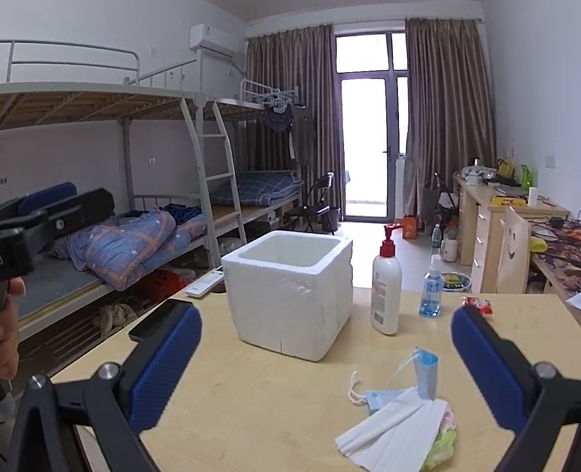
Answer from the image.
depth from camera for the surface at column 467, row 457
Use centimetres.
Approx. 23.1 centimetres

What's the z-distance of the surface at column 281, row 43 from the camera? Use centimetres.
Approx. 357.4 centimetres

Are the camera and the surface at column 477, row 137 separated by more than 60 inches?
Yes

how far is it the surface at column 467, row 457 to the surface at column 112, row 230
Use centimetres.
Approx. 174.7 centimetres

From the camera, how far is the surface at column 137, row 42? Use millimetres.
Approx. 2237 millimetres

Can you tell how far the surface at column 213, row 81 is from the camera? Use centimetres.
Approx. 339.7 centimetres

